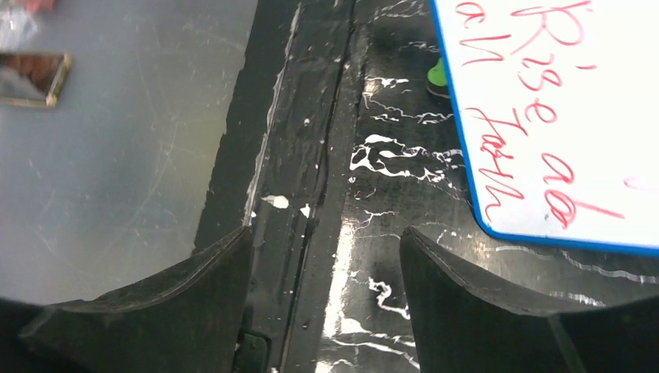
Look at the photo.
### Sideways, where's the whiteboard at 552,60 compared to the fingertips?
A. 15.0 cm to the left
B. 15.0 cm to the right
B

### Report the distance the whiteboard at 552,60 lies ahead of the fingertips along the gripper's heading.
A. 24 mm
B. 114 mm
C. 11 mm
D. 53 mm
B

